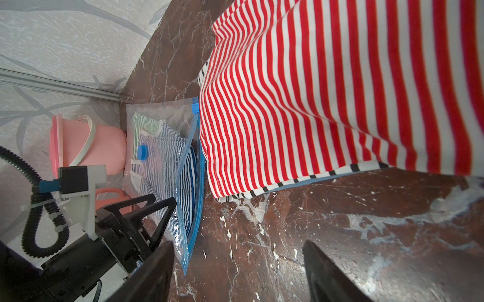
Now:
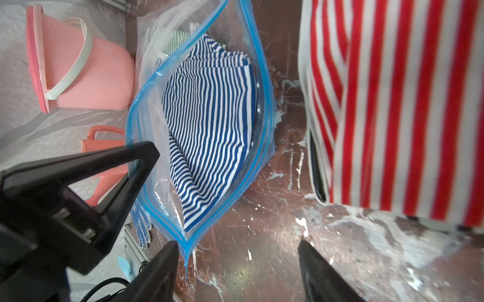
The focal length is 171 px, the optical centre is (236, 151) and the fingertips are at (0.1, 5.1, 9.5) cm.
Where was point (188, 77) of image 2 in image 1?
[159, 149]
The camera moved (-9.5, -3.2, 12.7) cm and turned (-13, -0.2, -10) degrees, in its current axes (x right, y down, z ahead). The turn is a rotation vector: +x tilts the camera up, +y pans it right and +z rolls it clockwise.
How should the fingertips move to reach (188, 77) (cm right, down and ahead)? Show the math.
Same point in image 1: (159, 149)
Lens distortion: small
Without the rotation = (159, 149) rotated by (13, 0.2, 10) degrees = (162, 96)
Parallax in x = 162 - 188 = -26 px
Pixels from centre = 162 - 236 = -74 px
Depth = (focal length * move right - pixels from centre * move ahead) / parallax = (171 * (-9.5) - (-74) * 12.7) / (-26) = (-1624.5 - (-939.8)) / (-26) = -684.7 / (-26) = 26.3 cm
Right of the camera ≈ -7.3 cm
Down from the camera ≈ -10.7 cm
Offset = (right, down, depth) - fingertips = (-7.3, -10.7, 26.3) - (0.1, 5.1, 9.5) = (-7.4, -15.8, 16.8) cm
If I closed now, would that point be between the fingertips? no
